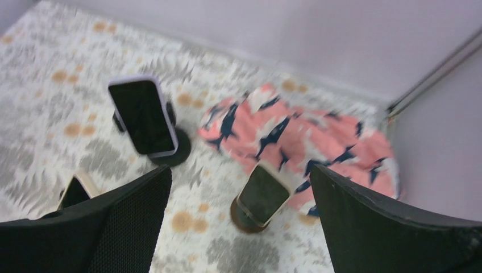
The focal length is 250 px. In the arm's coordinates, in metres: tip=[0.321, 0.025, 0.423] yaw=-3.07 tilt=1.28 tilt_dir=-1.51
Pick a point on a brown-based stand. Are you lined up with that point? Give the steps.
Brown-based stand: at (246, 226)
Where the gripper would land if lowered vertically: (237, 224)
Error right in the image ≈ 0.021 m
Error up in the image ≈ -0.003 m
Image right, in the arm's axes = (cos(yaw), sin(yaw)) = (cos(-3.07), sin(-3.07)) = (-0.997, -0.072)
Image up, in the arm's axes = (-sin(yaw), cos(yaw)) = (0.072, -0.997)
Move = error right × image right + error up × image up = 0.021 × (-0.997, -0.072) + (-0.003) × (0.072, -0.997) = (-0.021, 0.001) m
New position = tip + move = (0.321, 0.025) + (-0.021, 0.001) = (0.300, 0.026) m
Length of the move = √((-0.021)² + 0.001²) = 0.021 m
Lined up (within 0.02 m)? 0.021 ≥ 0.02, so no
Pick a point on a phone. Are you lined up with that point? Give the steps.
Phone: at (134, 90)
Where the gripper would land if lowered vertically: (237, 224)
Error right in the image ≈ -0.154 m
Error up in the image ≈ 0.164 m
Image right, in the arm's axes = (cos(yaw), sin(yaw)) = (cos(-3.07), sin(-3.07)) = (-0.997, -0.072)
Image up, in the arm's axes = (-sin(yaw), cos(yaw)) = (0.072, -0.997)
Move = error right × image right + error up × image up = -0.154 × (-0.997, -0.072) + 0.164 × (0.072, -0.997) = (0.165, -0.152) m
New position = tip + move = (0.321, 0.025) + (0.165, -0.152) = (0.486, -0.127) m
Length of the move = √(0.165² + (-0.152)²) = 0.224 m
Lined up (within 0.02 m)? 0.224 ≥ 0.02, so no
